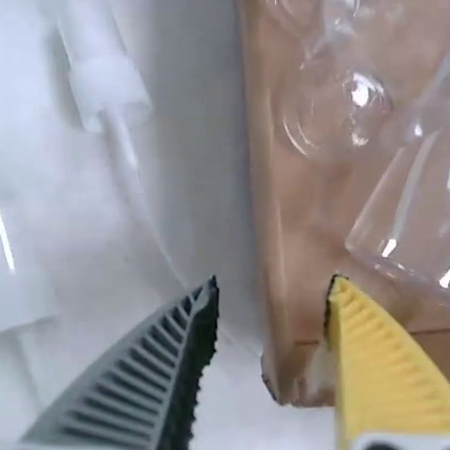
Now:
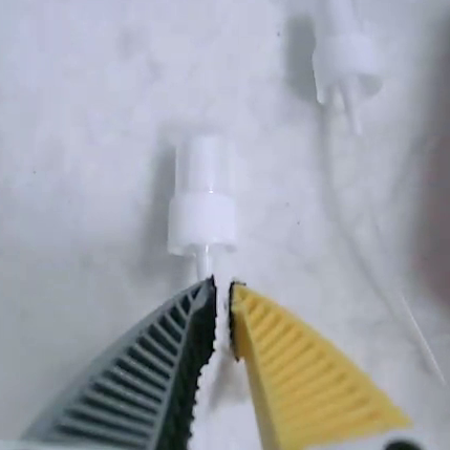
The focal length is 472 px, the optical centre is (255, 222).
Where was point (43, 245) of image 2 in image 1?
out of view
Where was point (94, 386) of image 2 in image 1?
on the gripper
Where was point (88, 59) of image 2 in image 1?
out of view
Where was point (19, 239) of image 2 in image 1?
out of view
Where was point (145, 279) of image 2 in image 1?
out of view
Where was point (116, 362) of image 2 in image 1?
on the gripper
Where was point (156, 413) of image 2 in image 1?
on the gripper
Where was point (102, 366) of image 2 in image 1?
on the gripper
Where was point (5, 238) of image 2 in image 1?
out of view
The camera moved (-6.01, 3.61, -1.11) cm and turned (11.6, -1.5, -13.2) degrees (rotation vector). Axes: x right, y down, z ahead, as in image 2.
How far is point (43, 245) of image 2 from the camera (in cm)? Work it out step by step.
Same point in image 1: out of view, so can't triangulate
Estimated depth ~ 16.0 cm
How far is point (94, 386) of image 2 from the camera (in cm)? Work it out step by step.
Same point in image 1: it moves with the camera, so can't triangulate
Estimated depth ~ 8.9 cm
